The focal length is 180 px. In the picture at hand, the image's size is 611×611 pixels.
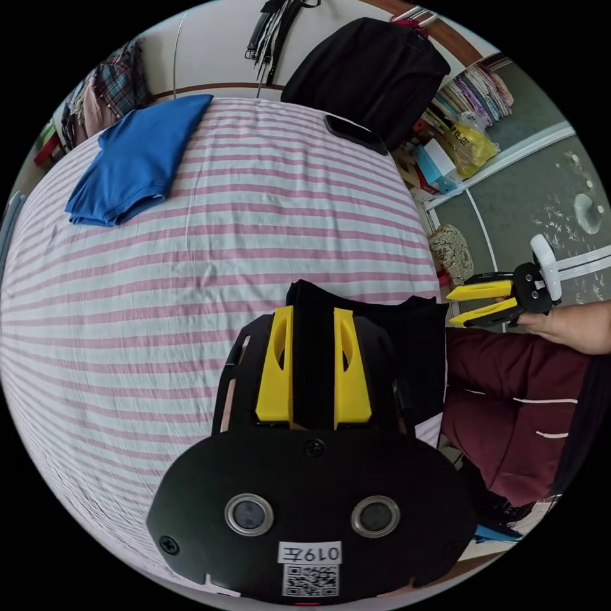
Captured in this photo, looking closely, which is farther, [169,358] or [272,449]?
[169,358]

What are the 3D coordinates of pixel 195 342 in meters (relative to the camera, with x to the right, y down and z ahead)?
(-0.143, 0.042, 0.198)

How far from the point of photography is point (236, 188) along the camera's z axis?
22.3cm

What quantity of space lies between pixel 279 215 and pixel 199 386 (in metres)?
0.26

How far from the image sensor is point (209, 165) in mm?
210

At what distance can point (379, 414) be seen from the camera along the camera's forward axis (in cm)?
6.0

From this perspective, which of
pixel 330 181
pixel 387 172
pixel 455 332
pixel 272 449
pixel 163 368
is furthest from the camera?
pixel 455 332

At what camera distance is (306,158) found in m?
0.27

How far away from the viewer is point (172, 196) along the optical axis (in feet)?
0.63

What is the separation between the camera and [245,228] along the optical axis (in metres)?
0.23

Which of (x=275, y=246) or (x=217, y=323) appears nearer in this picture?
(x=217, y=323)

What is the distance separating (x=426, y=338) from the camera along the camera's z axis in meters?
0.28

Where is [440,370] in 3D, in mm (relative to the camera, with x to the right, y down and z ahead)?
(265, 123, 291)

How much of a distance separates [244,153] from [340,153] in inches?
8.20

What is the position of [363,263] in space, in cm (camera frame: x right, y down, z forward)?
(9.1, -7.7, 28.6)

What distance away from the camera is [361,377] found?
7.5 cm

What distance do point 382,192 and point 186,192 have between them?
0.37m

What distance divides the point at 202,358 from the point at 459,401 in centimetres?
60.7

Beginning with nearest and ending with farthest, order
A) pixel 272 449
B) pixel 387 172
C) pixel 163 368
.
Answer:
pixel 272 449, pixel 163 368, pixel 387 172

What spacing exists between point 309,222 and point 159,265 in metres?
0.23

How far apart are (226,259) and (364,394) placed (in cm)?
22.5

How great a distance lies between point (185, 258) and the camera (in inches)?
7.85
